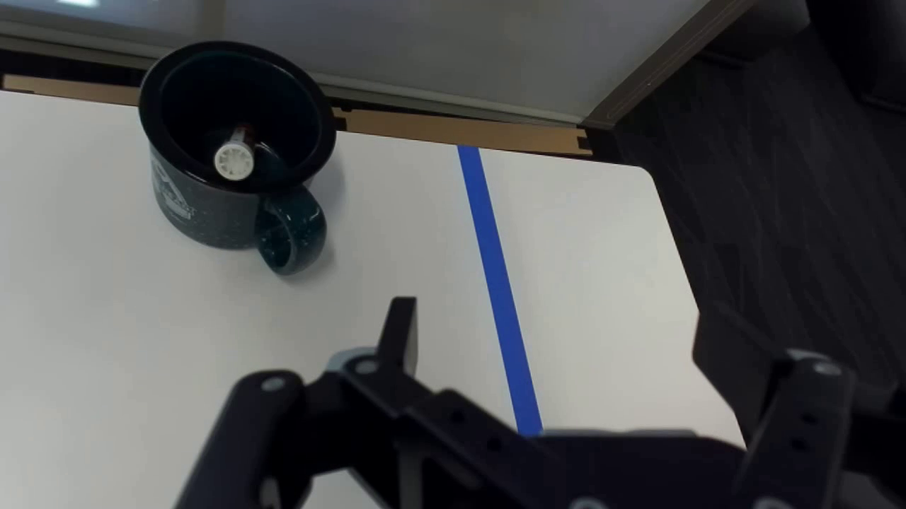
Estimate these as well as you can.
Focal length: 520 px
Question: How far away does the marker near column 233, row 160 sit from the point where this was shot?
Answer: 26.9 cm

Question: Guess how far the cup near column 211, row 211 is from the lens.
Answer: 30.3 cm

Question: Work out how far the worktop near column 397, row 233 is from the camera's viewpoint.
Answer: 42.0 cm

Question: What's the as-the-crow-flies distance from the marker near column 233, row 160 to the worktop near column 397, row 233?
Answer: 16.9 cm

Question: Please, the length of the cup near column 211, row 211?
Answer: 13.0 cm

